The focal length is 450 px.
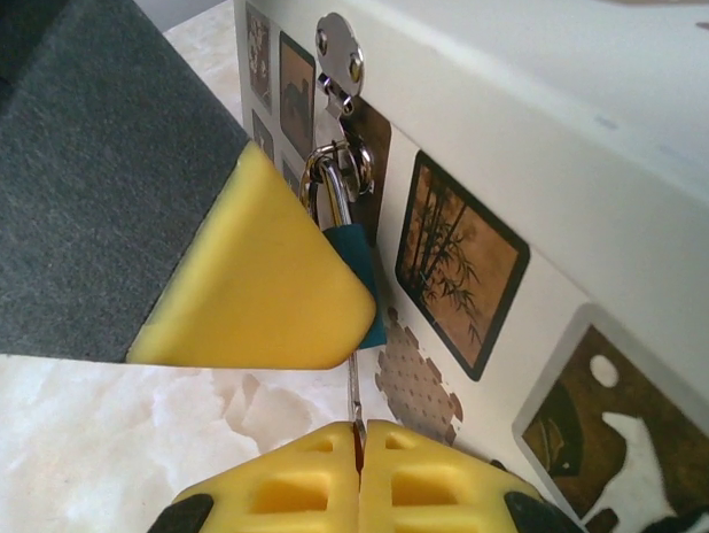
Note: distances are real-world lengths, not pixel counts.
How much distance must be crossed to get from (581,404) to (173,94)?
6.9 centimetres

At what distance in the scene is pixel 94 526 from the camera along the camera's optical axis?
6.38 inches

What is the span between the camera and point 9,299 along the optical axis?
56 millimetres

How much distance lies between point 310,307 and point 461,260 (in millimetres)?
26

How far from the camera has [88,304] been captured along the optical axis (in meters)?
0.06

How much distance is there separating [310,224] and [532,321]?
36mm

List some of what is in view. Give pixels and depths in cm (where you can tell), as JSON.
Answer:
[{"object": "padlock", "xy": [355, 245], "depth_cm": 9.0}, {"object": "key", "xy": [355, 396]}]

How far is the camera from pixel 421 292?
8.9 centimetres

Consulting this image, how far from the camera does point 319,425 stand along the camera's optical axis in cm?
17.0

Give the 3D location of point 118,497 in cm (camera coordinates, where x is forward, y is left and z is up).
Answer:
(16.7, 9.0, -8.8)

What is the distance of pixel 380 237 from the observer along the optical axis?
95 millimetres

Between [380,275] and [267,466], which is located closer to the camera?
[267,466]

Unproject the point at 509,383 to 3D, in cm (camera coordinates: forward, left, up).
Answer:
(7.1, -2.5, -1.8)

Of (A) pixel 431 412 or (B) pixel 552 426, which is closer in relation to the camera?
(B) pixel 552 426

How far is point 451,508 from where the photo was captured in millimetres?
60

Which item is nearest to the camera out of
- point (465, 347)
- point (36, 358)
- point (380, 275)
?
point (465, 347)

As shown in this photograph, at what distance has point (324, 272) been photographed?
0.07 m

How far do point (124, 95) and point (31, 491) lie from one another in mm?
191
